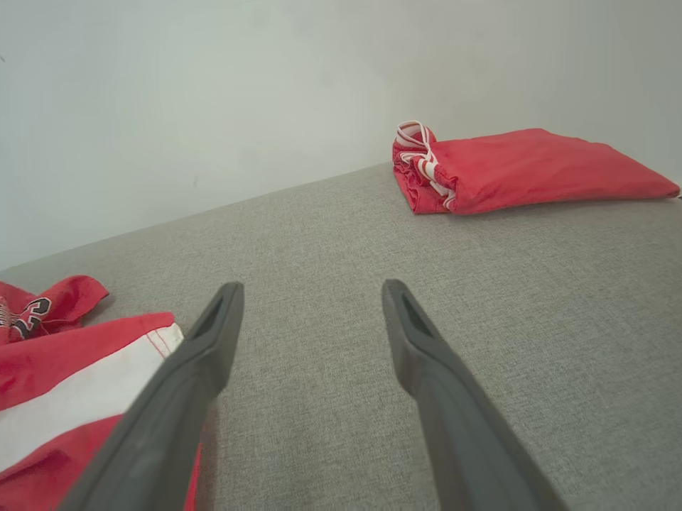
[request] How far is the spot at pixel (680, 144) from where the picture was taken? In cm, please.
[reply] 74.0 cm
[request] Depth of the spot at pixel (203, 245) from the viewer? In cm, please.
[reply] 34.4 cm
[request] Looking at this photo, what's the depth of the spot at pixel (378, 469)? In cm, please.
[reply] 15.1 cm
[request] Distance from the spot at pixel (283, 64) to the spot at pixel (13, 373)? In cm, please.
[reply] 53.1 cm
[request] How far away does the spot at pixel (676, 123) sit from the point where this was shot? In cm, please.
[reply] 71.5 cm
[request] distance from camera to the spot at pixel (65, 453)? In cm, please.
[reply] 14.7 cm
